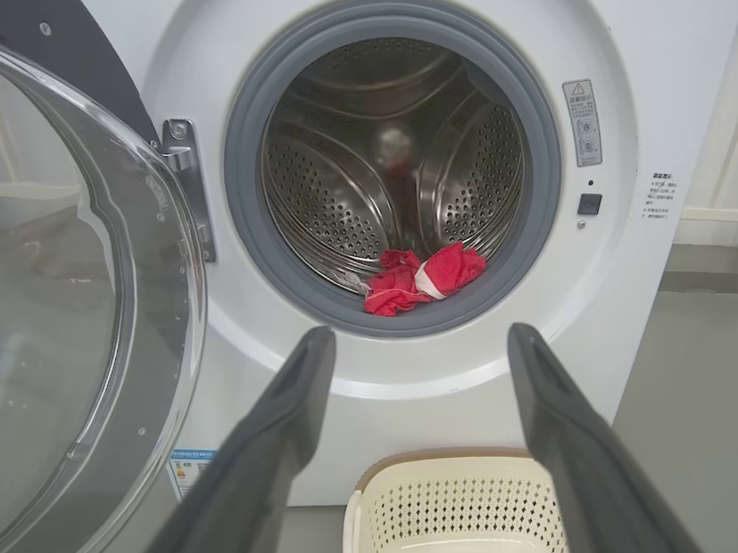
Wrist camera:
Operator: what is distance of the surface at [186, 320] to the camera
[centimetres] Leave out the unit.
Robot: 32.0
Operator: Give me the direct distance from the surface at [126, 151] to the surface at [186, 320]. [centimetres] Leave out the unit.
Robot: 11.7
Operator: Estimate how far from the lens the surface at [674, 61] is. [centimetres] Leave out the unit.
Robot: 36.2
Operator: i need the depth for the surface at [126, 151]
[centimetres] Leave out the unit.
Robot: 27.3
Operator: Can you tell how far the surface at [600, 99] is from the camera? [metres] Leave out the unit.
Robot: 0.395
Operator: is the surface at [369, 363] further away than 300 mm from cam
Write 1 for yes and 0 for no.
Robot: 1
